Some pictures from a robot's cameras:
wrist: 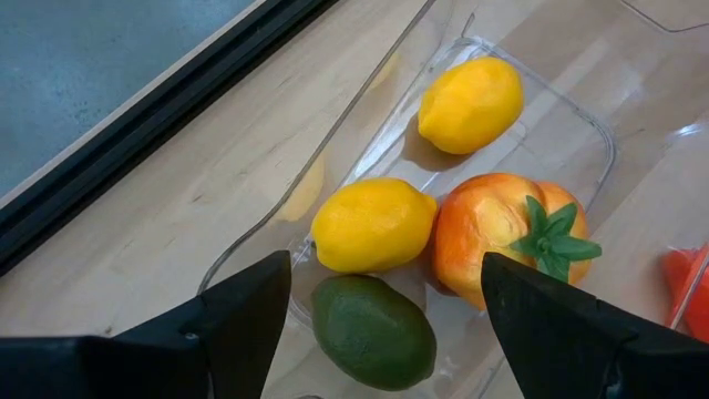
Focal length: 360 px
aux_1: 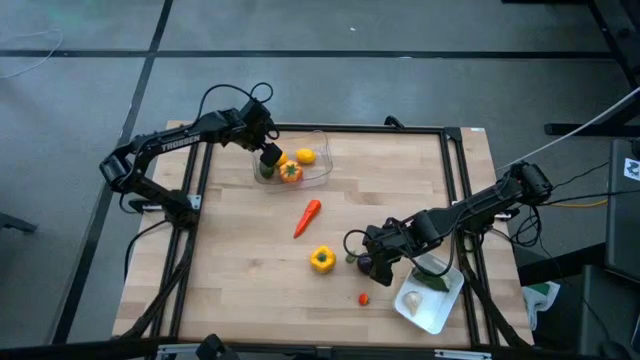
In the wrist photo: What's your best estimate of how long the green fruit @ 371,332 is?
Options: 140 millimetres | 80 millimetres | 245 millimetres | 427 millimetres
80 millimetres
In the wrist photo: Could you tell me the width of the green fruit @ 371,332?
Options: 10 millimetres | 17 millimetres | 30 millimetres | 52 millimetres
52 millimetres
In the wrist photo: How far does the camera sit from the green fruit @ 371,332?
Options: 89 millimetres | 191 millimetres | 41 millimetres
191 millimetres
